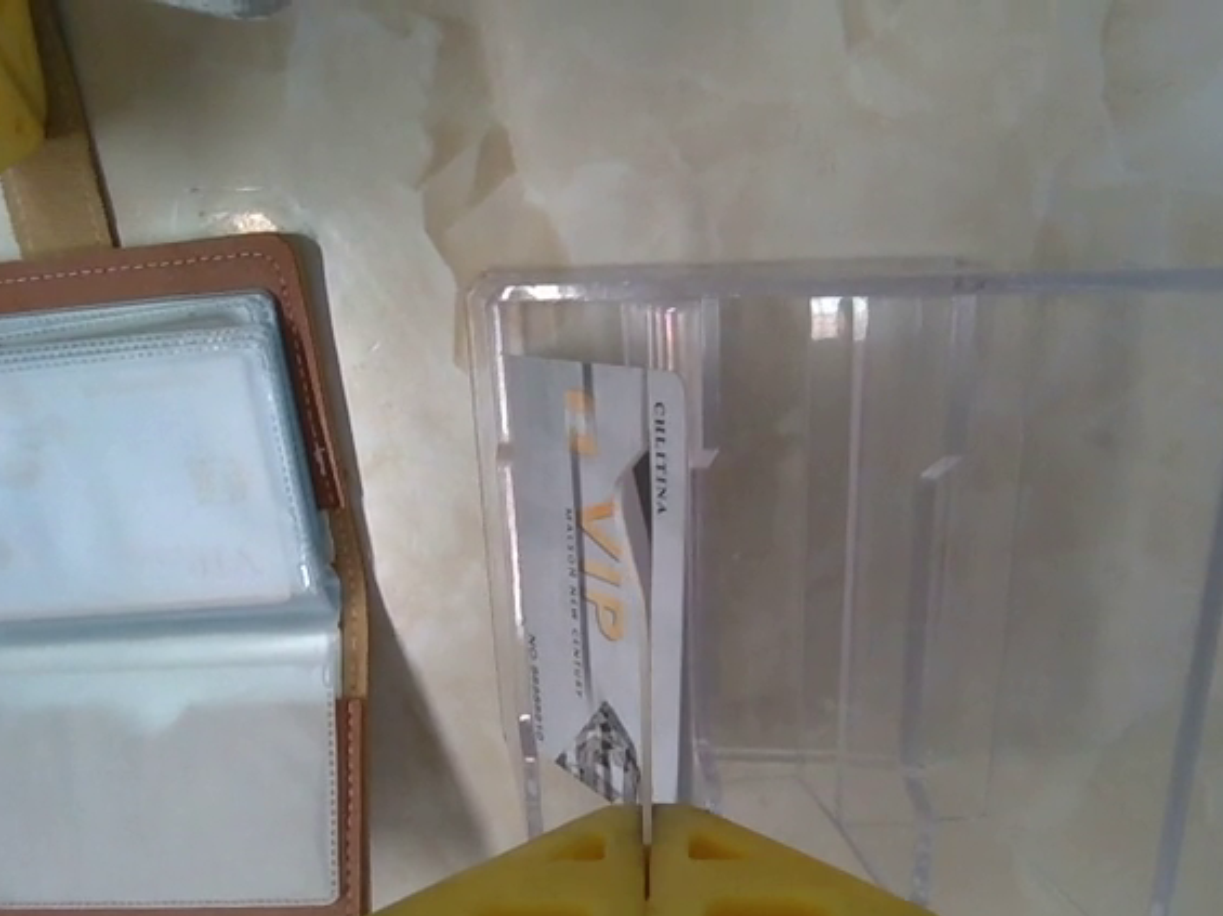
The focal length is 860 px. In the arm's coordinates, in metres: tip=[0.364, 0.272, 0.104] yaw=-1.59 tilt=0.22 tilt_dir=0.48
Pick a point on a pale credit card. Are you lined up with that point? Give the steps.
Pale credit card: at (598, 585)
Where the gripper would land: (680, 668)
Error right in the image: about -0.015 m
Error up in the image: about 0.010 m
Image right, in the arm's axes = (cos(yaw), sin(yaw)) = (cos(-1.59), sin(-1.59)) = (-0.019, -1.000)
Image up, in the arm's axes = (-sin(yaw), cos(yaw)) = (1.000, -0.019)
Move = error right * image right + error up * image up = -0.015 * (-0.019, -1.000) + 0.010 * (1.000, -0.019) = (0.010, 0.015) m
Target = tip + move = (0.364, 0.272) + (0.010, 0.015) = (0.374, 0.287) m
Distance to move = sqrt(0.010^2 + 0.015^2) = 0.018 m
Lined up (within 0.02 m)? 0.018 < 0.02, so yes
